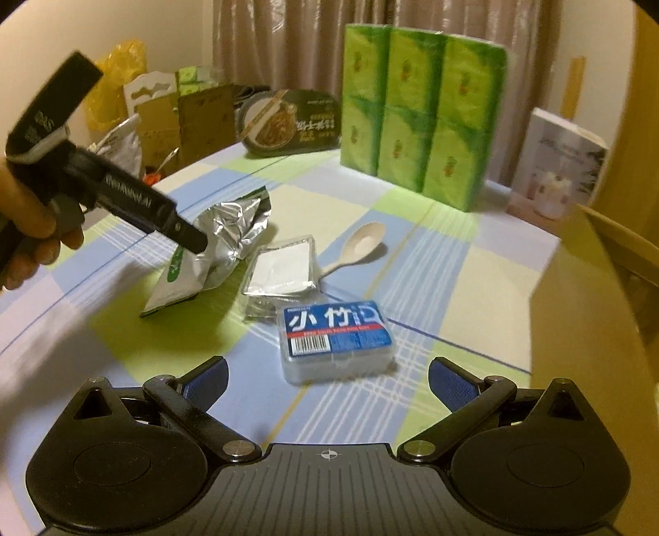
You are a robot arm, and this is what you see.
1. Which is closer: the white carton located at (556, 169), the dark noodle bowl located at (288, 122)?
white carton
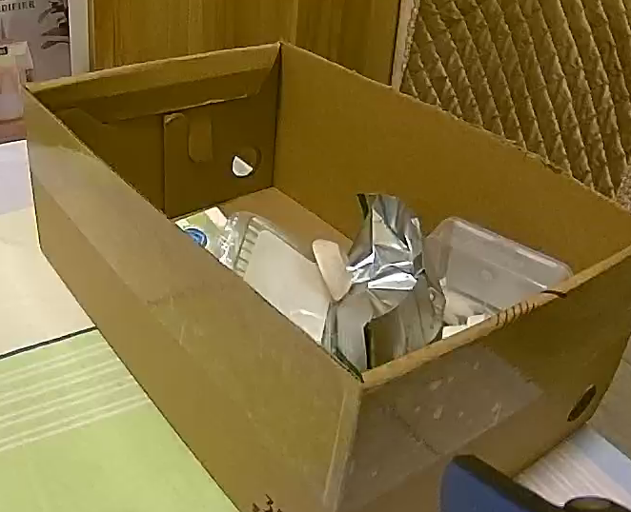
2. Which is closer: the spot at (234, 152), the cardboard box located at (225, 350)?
cardboard box located at (225, 350)
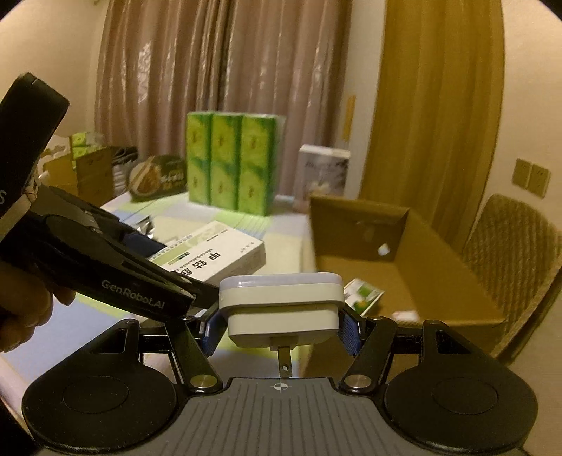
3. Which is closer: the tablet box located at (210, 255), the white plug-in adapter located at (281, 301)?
white plug-in adapter
